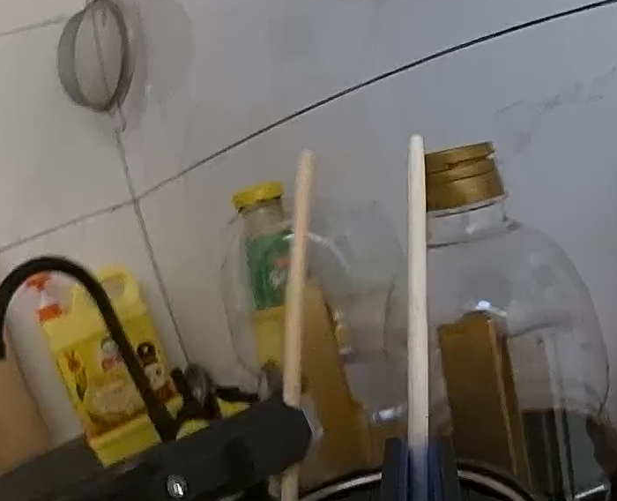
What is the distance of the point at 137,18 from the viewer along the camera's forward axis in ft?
1.97

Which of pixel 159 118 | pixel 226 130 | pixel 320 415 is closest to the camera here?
pixel 320 415

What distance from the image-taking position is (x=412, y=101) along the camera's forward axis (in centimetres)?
32.0

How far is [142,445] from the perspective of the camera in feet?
2.15

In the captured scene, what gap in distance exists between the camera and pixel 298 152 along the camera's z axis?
421 millimetres

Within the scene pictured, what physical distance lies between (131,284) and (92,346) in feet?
0.33

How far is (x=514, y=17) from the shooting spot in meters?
0.25

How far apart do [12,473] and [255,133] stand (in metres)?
0.53

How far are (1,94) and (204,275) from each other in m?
0.40

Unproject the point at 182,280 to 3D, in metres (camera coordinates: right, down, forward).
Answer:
(-0.167, 0.037, 0.701)

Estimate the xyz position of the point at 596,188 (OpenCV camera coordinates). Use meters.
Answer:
(0.140, -0.034, 0.241)

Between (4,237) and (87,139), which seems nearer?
(4,237)

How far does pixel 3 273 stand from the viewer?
0.65 metres

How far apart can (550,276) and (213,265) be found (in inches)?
18.24

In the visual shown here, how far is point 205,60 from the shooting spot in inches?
19.54

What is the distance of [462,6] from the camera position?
0.27 meters

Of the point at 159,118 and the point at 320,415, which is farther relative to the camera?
the point at 159,118
